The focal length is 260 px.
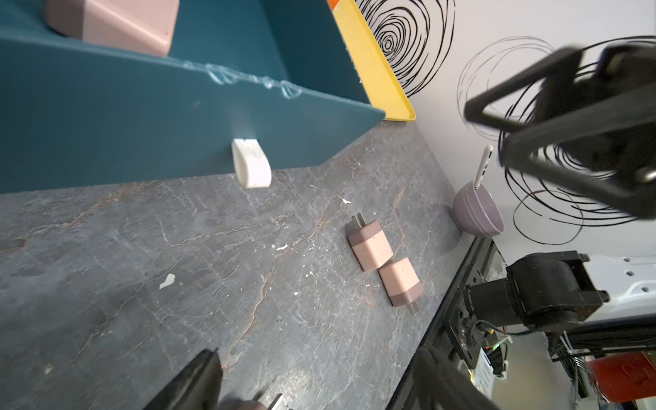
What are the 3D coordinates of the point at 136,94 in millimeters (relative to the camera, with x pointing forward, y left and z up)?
(78, 59, 32)

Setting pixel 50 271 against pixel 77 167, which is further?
pixel 50 271

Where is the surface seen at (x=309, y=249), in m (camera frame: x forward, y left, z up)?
(0.265, 0.020, -0.043)

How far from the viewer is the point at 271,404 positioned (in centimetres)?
18.1

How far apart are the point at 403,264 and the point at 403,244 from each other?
0.075m

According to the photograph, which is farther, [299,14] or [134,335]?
[299,14]

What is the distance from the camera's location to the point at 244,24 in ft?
0.691

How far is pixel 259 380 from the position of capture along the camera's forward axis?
0.183m

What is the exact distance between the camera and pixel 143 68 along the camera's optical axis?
7.1 cm

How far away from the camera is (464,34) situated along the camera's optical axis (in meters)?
0.622

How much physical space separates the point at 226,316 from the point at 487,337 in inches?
16.78

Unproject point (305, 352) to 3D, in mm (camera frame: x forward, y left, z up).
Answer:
(215, 20, -117)

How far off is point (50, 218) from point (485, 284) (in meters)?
0.502

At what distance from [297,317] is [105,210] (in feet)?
0.525

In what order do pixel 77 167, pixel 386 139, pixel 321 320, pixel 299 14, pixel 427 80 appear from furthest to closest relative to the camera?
1. pixel 427 80
2. pixel 386 139
3. pixel 321 320
4. pixel 299 14
5. pixel 77 167

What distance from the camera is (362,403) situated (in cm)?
23.2

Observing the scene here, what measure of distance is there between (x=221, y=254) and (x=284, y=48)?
169 millimetres

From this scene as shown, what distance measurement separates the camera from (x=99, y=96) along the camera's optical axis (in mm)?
73

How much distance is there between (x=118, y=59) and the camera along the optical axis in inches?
2.60

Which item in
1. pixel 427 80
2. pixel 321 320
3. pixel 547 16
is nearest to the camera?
pixel 321 320

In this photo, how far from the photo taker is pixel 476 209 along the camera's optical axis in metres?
0.508

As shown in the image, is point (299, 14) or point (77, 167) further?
point (299, 14)

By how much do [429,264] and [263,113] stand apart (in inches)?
14.93
